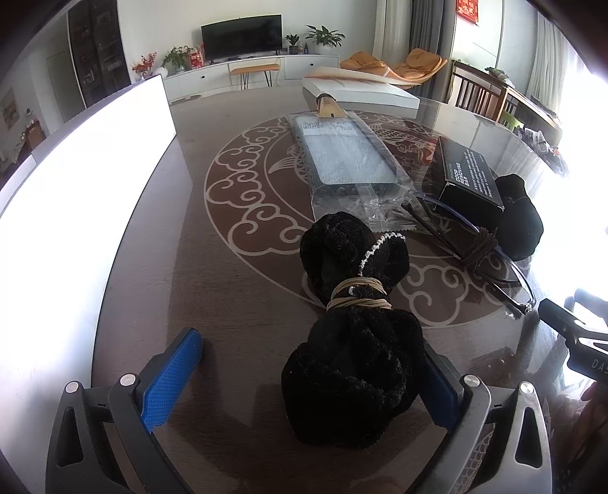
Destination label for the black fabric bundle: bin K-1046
For my depth test, please say which of the white flat box at 361,93 and the spot at 326,104 is the farther object.
Answer: The white flat box.
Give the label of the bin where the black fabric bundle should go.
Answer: The black fabric bundle should go in bin K-1046.
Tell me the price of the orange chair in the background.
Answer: Can't tell from the photo
What's the camera's distance to the black box at 469,178? A rough figure will do.
Answer: 15 cm.
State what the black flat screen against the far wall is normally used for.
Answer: Watching shows and videos
Say whether the spot at pixel 178,197 is located less than 36 cm from the camera that shot this. (Y/N)
Answer: Y.
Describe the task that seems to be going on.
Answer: Gripping a bundled black fabric item on a table
